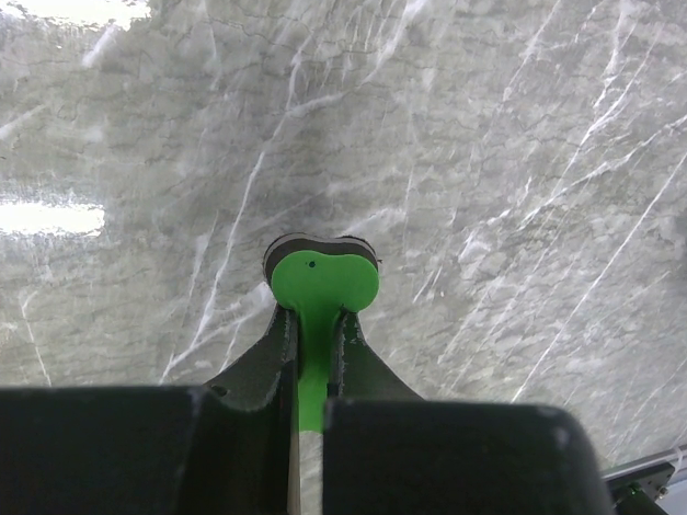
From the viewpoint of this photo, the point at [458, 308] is 0.300 m away.
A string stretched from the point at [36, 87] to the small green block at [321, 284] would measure 0.138 m.
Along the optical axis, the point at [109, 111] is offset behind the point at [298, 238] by 0.043 m.
